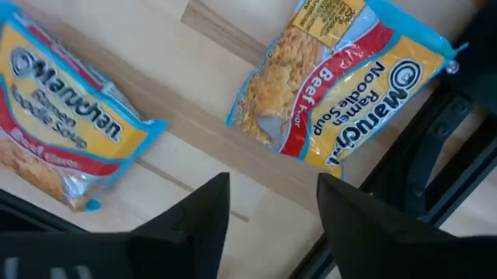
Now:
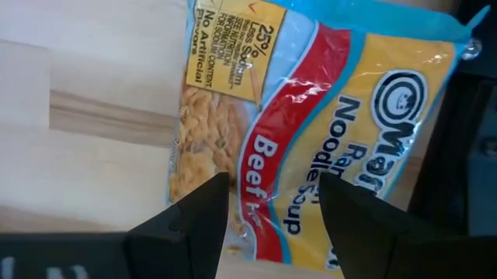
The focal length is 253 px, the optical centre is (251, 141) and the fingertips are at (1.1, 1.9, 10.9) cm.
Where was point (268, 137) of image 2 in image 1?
[330, 70]
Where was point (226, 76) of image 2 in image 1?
[320, 28]
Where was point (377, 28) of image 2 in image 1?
[408, 34]
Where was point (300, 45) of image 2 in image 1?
[365, 27]
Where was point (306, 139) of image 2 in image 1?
[349, 78]
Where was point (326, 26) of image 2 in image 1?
[382, 23]
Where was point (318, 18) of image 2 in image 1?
[380, 16]
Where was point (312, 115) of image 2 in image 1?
[358, 66]
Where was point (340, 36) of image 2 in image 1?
[388, 31]
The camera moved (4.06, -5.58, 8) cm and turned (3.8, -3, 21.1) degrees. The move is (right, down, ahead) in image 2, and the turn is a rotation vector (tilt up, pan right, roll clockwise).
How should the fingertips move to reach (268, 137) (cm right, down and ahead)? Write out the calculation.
In image 1: (330, 70)
Lens distortion: small
Without the rotation = (330, 70) rotated by (-3.8, 3, -21.1) degrees = (315, 61)
Shift in y = 61 − 137 = -76 px
Pixels from centre = 61 − 141 = -80 px
Depth = (focal length × move down − pixels from centre × move ahead) / shift = (253 × (-5.58) − (-80) × 8) / (-76) = (-1411.74 − (-640)) / (-76) = -771.74 / (-76) = 10.2 cm
Right of the camera = (x − centre x) × depth / focal length = (268 − 251) × 10.2 / 253 = 0.7 cm
Down from the camera = (y − centre y) × depth / focal length = (137 − 141) × 10.2 / 253 = -0.2 cm
From the fingertips = (right, down, depth) − fingertips = (0.7, -0.2, 10.2) − (1.1, 1.9, 10.9) = (-0.4, -2.1, -0.7) cm
Is that point where the fingertips would close? no
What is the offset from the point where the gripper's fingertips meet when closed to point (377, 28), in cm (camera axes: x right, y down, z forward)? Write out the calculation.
In image 1: (408, 34)
Lens distortion: small
Without the rotation = (408, 34) rotated by (-3.8, 3, -21.1) degrees = (375, -1)
Shift in y = -1 − 28 = -29 px
Pixels from centre = -1 − 141 = -142 px
Depth = (focal length × move down − pixels from centre × move ahead) / shift = (253 × (-5.58) − (-142) × 8) / (-29) = (-1411.74 − (-1136)) / (-29) = -275.74 / (-29) = 9.5 cm
Right of the camera = (x − centre x) × depth / focal length = (377 − 251) × 9.5 / 253 = 4.7 cm
Down from the camera = (y − centre y) × depth / focal length = (28 − 141) × 9.5 / 253 = -4.2 cm
From the fingertips = (right, down, depth) − fingertips = (4.7, -4.2, 9.5) − (1.1, 1.9, 10.9) = (3.6, -6.1, -1.4) cm
Is that point where the fingertips would close? no
